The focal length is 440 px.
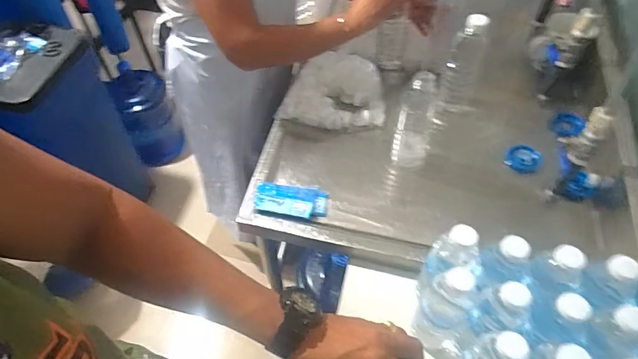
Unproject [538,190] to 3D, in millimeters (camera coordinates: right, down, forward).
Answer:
(397, 20, 848)

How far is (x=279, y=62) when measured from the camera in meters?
0.875

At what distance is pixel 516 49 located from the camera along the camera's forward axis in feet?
3.988

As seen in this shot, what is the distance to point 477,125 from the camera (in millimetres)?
944

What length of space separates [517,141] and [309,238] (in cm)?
46.3

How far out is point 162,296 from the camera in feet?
1.484

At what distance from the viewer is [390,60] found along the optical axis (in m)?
1.041

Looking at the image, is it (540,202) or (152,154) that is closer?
(540,202)

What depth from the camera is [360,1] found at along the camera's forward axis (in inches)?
34.34

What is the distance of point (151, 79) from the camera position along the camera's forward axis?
177.6 cm

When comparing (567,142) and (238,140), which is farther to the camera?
(238,140)

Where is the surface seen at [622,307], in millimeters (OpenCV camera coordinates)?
(358, 152, 565)

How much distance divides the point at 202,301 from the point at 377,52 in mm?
757

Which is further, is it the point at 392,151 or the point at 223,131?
the point at 223,131

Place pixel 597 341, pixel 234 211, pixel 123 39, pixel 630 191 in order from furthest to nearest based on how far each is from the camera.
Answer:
pixel 123 39, pixel 234 211, pixel 630 191, pixel 597 341

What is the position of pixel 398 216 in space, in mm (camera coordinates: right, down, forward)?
(143, 68, 830)

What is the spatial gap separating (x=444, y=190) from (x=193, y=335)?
3.702ft

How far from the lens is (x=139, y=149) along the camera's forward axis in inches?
80.72

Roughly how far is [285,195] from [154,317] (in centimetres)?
102.3

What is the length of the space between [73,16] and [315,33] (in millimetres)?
1414

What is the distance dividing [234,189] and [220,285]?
3.042 ft

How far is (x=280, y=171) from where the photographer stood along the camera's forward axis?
2.904ft

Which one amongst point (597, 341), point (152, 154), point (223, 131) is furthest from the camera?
point (152, 154)
